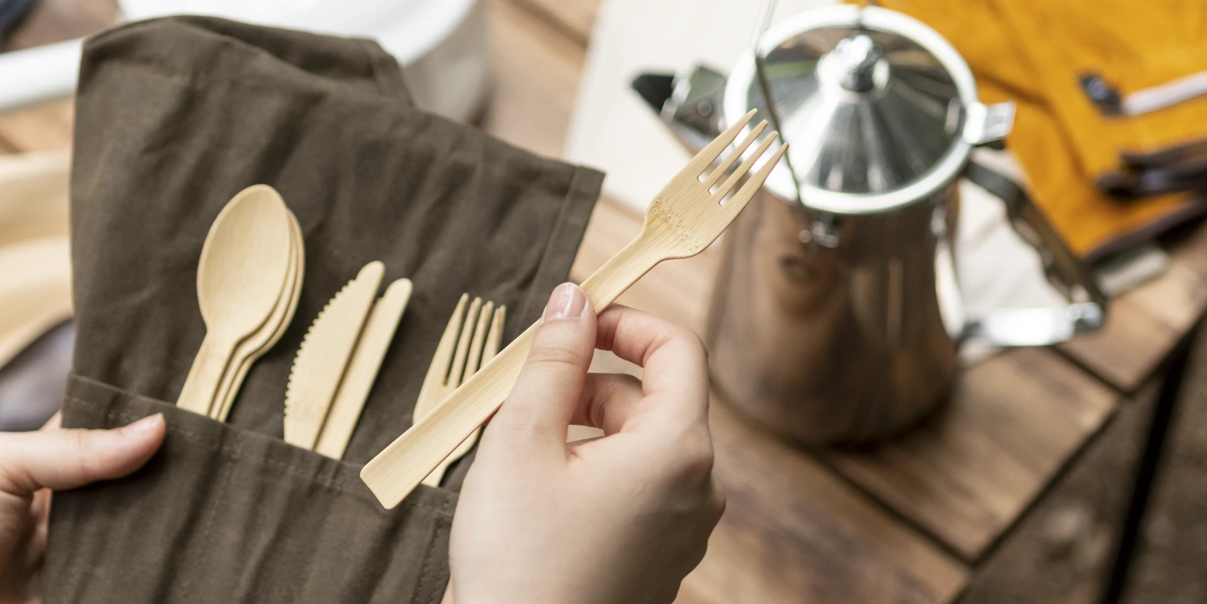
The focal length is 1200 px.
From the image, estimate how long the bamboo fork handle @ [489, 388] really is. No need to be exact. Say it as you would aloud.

eleven centimetres

